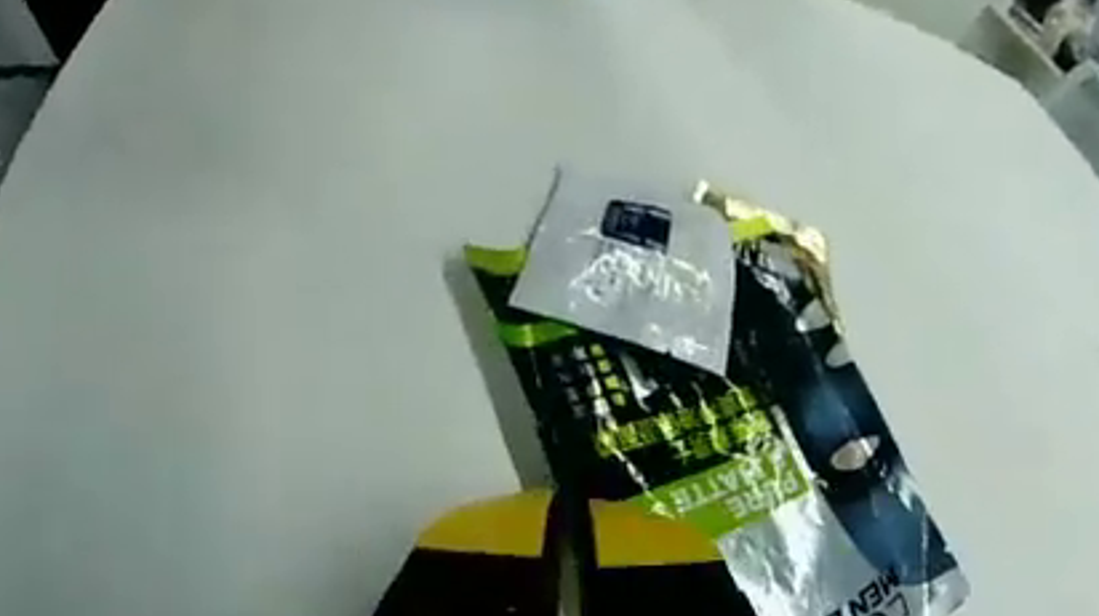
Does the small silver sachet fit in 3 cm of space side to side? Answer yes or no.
No
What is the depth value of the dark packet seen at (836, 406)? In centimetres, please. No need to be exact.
Seen from the camera, the dark packet seen at (836, 406) lies at a depth of 16 cm.
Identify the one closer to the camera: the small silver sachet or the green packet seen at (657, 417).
From the camera's viewpoint, the closer of the small silver sachet and the green packet seen at (657, 417) is the green packet.
